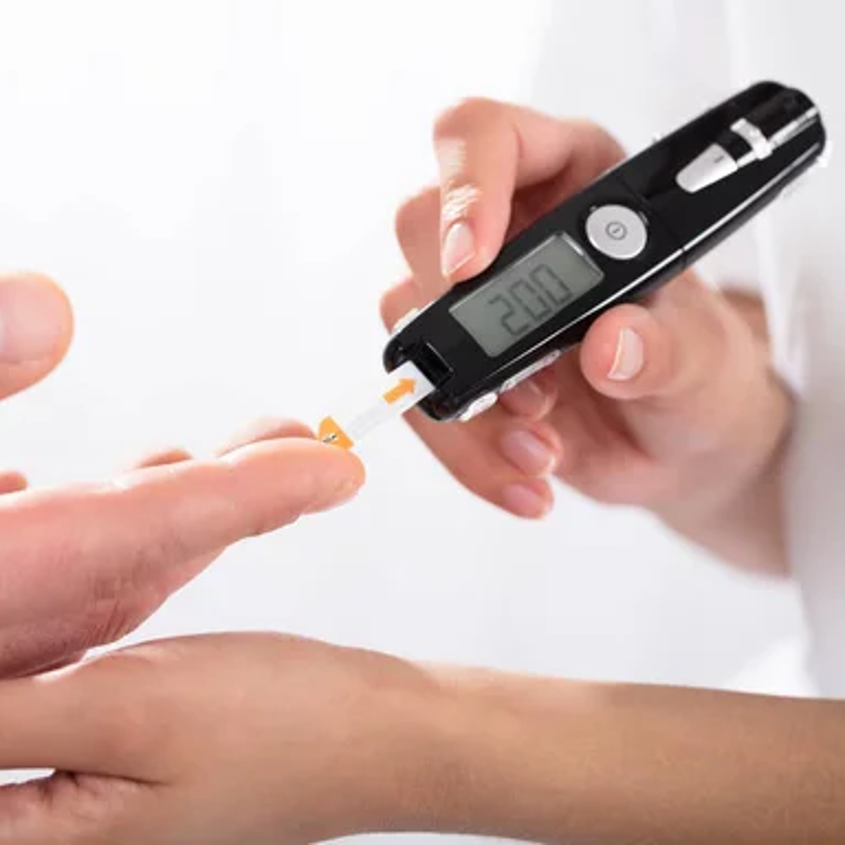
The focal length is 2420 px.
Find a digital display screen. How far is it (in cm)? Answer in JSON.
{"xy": [527, 293], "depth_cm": 45.2}
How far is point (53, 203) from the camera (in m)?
0.653
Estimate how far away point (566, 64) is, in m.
0.628
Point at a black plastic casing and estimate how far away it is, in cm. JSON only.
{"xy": [621, 280], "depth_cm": 45.6}
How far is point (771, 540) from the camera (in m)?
0.539
